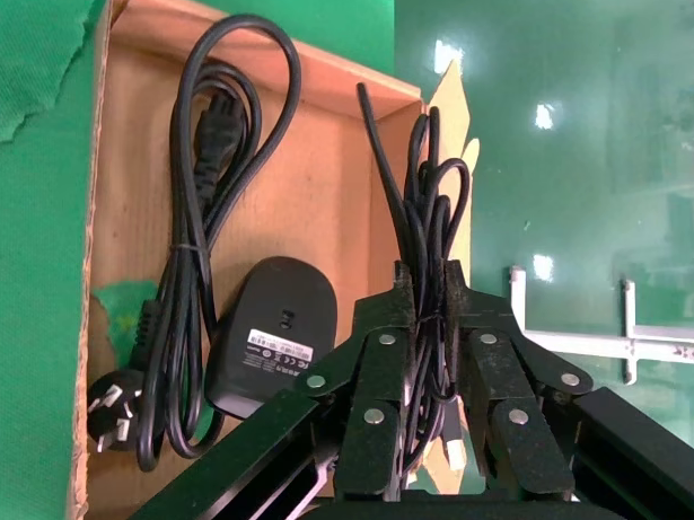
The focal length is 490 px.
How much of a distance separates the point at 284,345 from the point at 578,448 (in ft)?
0.616

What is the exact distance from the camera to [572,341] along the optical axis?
1516mm

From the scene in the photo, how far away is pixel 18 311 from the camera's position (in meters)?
0.227

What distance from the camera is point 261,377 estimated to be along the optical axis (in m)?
0.248

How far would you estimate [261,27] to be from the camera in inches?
9.44

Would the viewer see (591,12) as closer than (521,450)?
No

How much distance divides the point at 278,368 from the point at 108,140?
0.139m

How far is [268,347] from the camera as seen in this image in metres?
0.256

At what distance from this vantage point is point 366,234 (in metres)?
0.345

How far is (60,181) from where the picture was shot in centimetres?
24.0

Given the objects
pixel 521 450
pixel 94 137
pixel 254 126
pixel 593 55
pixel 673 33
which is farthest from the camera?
pixel 673 33

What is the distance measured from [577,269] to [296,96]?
1848mm

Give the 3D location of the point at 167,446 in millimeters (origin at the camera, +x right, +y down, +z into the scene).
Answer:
(-91, 95, 258)

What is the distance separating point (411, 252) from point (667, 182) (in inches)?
111.14

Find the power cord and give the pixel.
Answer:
(196, 240)

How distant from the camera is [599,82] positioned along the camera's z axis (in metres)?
2.007

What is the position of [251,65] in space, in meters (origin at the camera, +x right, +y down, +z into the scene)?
(-0.052, -0.106, 0.277)

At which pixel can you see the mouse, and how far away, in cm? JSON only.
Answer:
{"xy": [272, 336], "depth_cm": 26.0}

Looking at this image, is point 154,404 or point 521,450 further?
point 154,404
